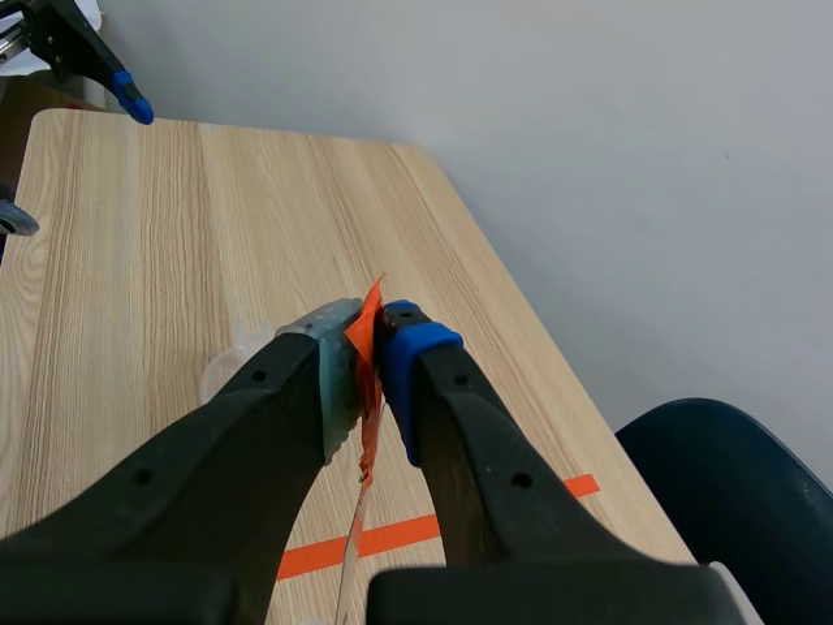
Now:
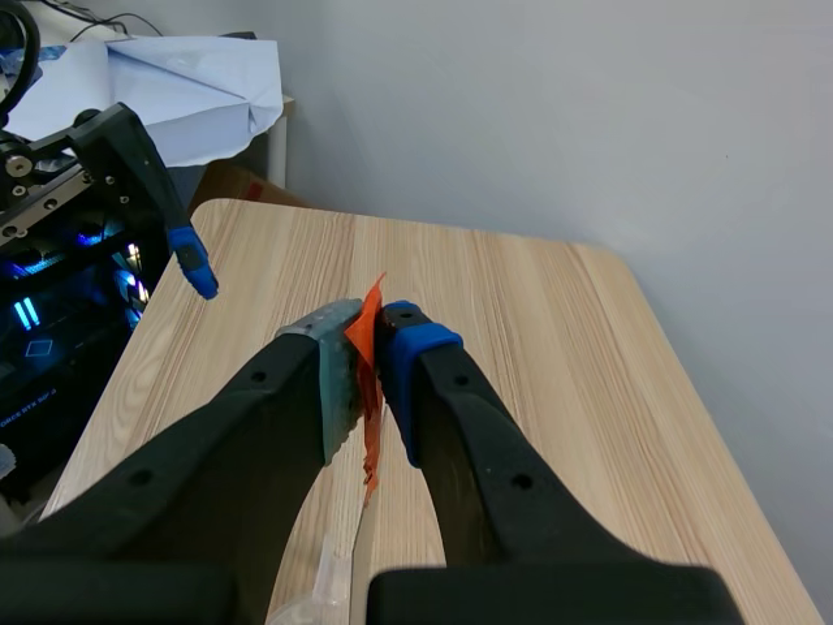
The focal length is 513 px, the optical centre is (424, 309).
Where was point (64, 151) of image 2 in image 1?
[8, 16]
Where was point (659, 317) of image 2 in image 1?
[463, 200]
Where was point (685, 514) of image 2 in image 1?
[482, 314]
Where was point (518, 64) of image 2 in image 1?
out of view
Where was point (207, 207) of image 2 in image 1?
[45, 116]
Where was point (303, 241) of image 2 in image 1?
[154, 145]
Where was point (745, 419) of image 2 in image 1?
[530, 274]
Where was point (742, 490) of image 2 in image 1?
[519, 298]
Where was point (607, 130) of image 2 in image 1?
[408, 45]
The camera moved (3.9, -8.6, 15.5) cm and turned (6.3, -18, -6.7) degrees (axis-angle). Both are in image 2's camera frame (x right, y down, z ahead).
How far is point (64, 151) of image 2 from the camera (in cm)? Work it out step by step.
Match in image 1: (8, 16)
Lens distortion: small
Corrected for the turn = (8, 16) rotated by (-6.3, 18, 6.7) degrees = (264, 97)
Parallax in x = 264 - 64 = 200 px
Pixels from centre = 264 - 424 = -160 px
Depth = (focal length × move right - pixels from centre × move ahead) / parallax = (513 × 3.9 - (-160) × 15.5) / 200 = (2000.7 - (-2480)) / 200 = 4480.7 / 200 = 22.4 cm
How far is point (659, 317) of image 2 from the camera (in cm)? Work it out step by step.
Match in image 1: (463, 200)
Lens distortion: small
Corrected for the turn = (463, 200) rotated by (-6.3, 18, 6.7) degrees = (643, 267)
Parallax in y = 267 - 317 = -50 px
Pixels from centre = 267 - 309 = -42 px
Depth = (focal length × move down - pixels from centre × move ahead) / parallax = (513 × (-8.6) - (-42) × 15.5) / (-50) = (-4411.8 - (-651)) / (-50) = -3760.8 / (-50) = 75.2 cm
